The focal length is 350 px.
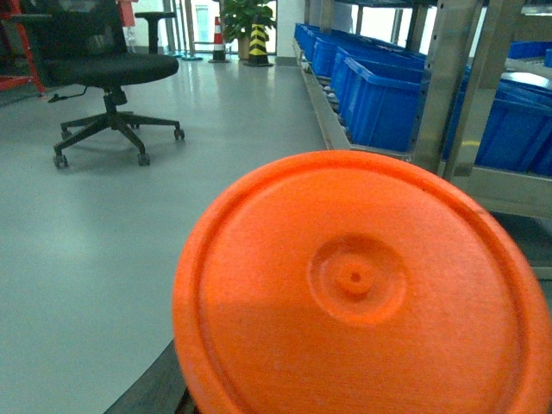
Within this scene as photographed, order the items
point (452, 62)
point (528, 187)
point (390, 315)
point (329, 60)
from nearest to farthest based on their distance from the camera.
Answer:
1. point (390, 315)
2. point (452, 62)
3. point (528, 187)
4. point (329, 60)

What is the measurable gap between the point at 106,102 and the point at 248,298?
1.963 m

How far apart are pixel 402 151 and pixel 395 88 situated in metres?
0.153

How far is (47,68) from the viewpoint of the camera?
143.9 cm

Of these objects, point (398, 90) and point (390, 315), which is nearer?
point (390, 315)

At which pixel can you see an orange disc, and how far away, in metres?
(362,285), 0.073 metres

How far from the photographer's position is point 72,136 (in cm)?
162.9

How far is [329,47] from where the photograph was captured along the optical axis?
1591mm

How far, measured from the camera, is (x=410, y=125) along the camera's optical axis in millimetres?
809

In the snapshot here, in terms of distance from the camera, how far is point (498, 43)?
23.48 inches

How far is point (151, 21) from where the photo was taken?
1736 millimetres

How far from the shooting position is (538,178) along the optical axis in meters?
0.844

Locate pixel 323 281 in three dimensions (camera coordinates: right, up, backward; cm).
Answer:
(0.9, -1.5, -7.5)

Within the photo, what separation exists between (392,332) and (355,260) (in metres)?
0.016

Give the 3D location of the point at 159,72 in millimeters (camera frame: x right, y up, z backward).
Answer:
(-563, 652, -1585)

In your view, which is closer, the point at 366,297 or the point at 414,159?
the point at 366,297

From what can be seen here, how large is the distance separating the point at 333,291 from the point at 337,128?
36.69 inches

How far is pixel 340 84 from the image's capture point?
125.7cm
